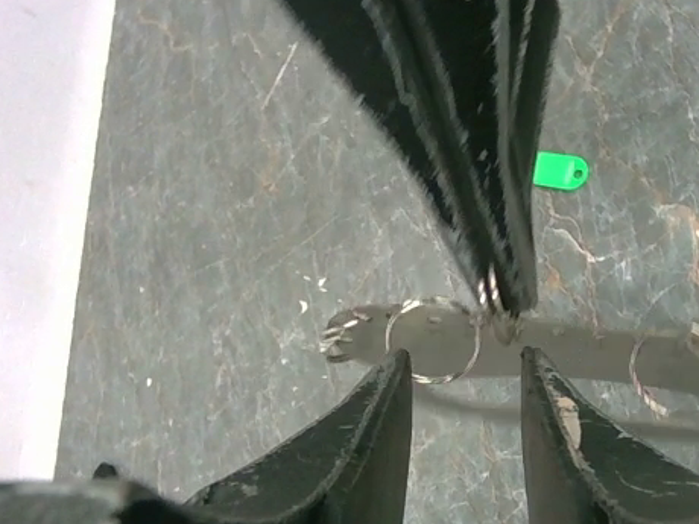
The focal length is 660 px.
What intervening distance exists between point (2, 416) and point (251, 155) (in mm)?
379

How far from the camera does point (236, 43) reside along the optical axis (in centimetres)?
69.5

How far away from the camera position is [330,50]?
4.63 inches

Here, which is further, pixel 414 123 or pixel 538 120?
pixel 538 120

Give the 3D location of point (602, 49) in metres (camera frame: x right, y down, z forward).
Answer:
(0.163, -0.138, 0.406)

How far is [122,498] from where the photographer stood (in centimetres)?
3.7

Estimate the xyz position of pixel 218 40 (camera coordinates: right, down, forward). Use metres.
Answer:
(-0.131, -0.229, 0.720)

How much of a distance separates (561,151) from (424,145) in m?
0.312

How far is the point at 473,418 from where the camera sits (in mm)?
405

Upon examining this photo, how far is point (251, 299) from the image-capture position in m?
0.579

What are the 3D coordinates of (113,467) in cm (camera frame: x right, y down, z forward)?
(-21.5, 19.1, 65.2)

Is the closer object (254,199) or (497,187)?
(497,187)

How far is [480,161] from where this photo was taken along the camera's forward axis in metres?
0.126

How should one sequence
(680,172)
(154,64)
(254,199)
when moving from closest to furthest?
(680,172), (254,199), (154,64)

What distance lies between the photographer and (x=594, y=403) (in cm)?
35.4

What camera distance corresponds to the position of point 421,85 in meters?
0.119

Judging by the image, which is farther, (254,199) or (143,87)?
(143,87)

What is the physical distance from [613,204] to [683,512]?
1.129 ft

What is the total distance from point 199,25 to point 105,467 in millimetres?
462

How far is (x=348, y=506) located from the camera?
7.6 centimetres

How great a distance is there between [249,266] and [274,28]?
9.38 inches

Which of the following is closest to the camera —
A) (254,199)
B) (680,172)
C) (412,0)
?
(412,0)

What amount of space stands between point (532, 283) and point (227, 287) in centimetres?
48.1
